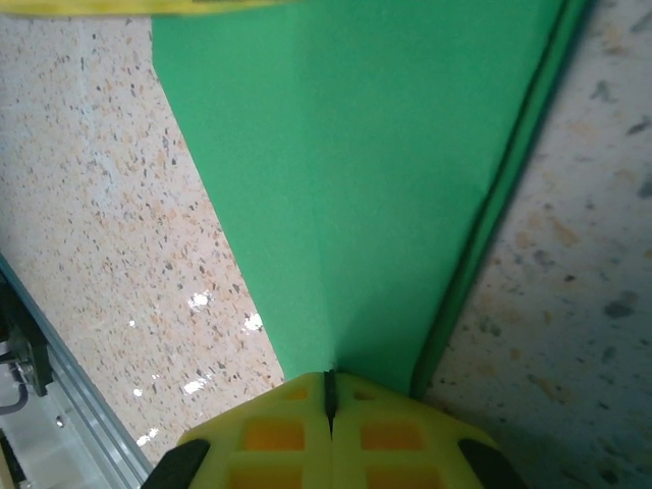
Prompt: What's the depth of the flat paper located at column 367, row 153 in this frame?
Response: 6.9 centimetres.

Prompt: What distance separates the flat paper located at column 367, row 153 from the point at column 82, row 259?
Response: 18.0 centimetres.

Prompt: depth of the point at column 249, row 181
Response: 9.3 centimetres.

Prompt: quick check: the point at column 576, row 335 or the point at column 174, row 428 closer to cam?
Response: The point at column 576, row 335.

Prompt: What's the length of the vector from the point at column 174, row 428 to the point at column 249, row 181?
Response: 13.3 centimetres.

Prompt: For this image, determine the depth of the point at column 330, row 206.
Response: 7.8 centimetres.

Prompt: I need the actual distance from the point at column 576, row 335 to the point at column 423, row 323, not the on-screen one.
Response: 2.4 centimetres.

Prompt: What's the z-distance of the point at column 423, row 323 from the camera?
Response: 7.2 centimetres.

